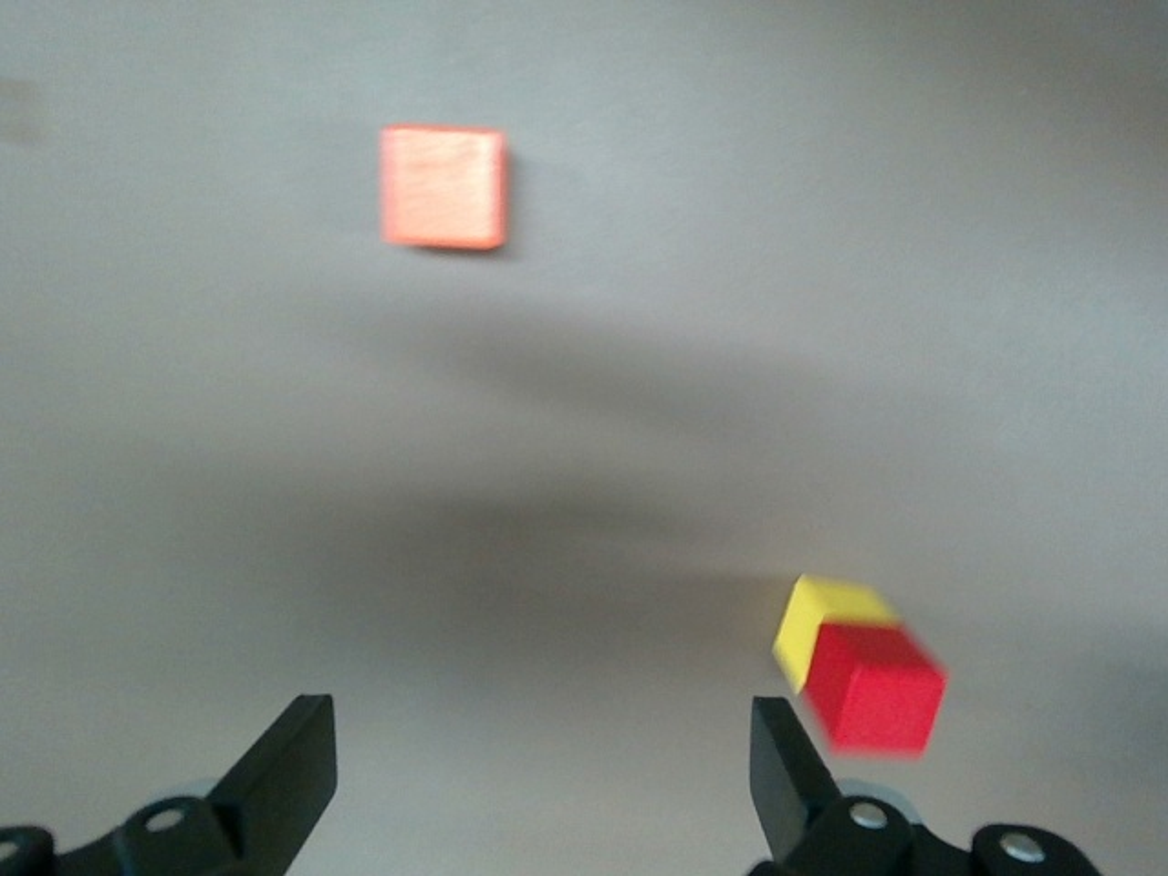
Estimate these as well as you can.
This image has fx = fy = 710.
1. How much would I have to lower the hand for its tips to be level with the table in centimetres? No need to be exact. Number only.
24
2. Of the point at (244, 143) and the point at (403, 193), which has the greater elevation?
point at (403, 193)
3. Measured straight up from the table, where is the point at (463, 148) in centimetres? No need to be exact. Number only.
5
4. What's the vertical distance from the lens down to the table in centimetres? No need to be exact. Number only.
38
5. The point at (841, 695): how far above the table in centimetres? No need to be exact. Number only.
9
